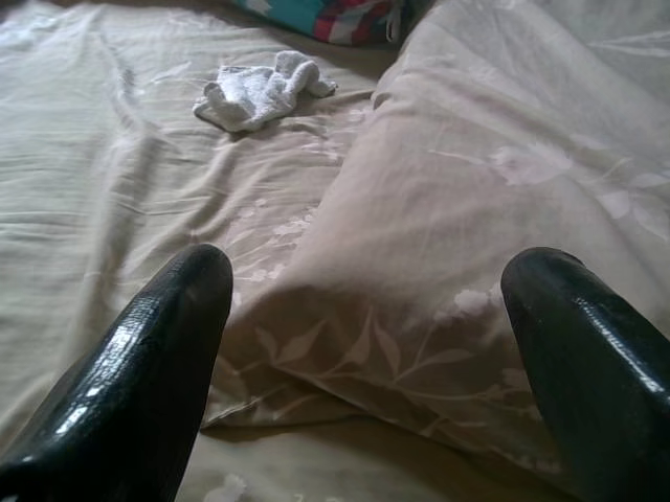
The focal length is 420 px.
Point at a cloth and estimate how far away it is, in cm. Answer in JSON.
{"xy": [247, 96], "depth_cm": 57.5}
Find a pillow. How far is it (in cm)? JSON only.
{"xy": [336, 21], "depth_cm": 64.8}
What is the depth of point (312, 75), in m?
0.602
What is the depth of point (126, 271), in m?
0.374
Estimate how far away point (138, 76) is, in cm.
63.0
